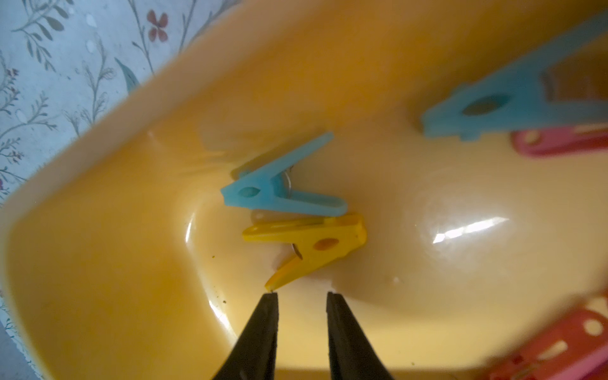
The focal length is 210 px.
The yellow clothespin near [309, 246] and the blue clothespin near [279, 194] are 27 mm apart.
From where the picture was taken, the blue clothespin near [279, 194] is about 91 mm away.
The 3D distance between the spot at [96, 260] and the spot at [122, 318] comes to 28 mm.
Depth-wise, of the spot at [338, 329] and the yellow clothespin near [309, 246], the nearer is the spot at [338, 329].
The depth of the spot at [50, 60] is 131 mm.
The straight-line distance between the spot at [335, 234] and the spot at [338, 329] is 33 mm.
